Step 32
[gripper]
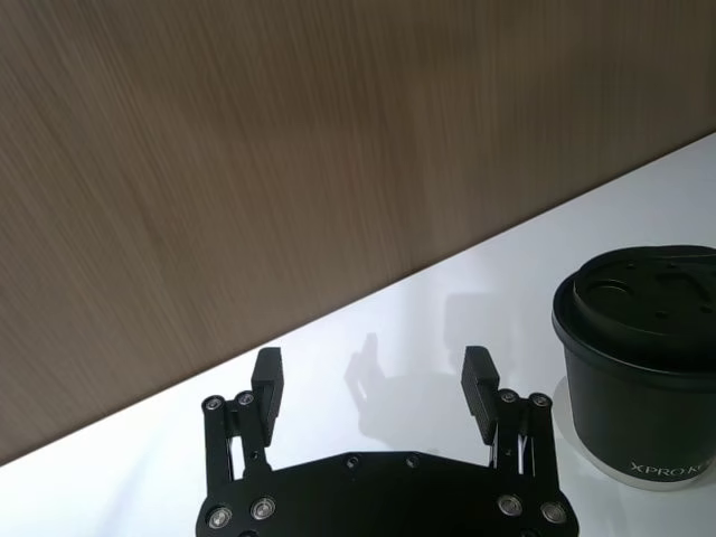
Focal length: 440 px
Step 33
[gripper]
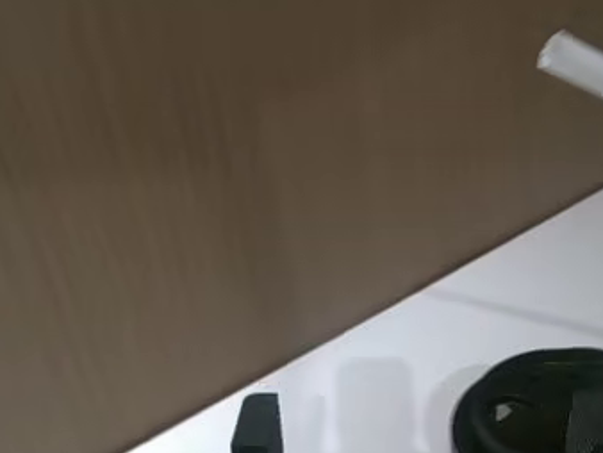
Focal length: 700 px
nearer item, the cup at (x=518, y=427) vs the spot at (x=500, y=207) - the cup at (x=518, y=427)
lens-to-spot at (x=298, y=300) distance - 47.7 cm
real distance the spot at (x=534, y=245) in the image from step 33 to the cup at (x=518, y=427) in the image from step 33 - 35.9 cm
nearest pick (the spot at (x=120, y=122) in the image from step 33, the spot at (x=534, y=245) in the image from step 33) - the spot at (x=120, y=122) in the image from step 33
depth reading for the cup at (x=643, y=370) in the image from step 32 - 17.5 cm
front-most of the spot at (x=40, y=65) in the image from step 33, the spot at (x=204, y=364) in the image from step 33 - the spot at (x=40, y=65) in the image from step 33
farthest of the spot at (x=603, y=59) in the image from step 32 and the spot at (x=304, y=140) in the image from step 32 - the spot at (x=603, y=59) in the image from step 32
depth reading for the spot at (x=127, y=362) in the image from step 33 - 42.0 cm
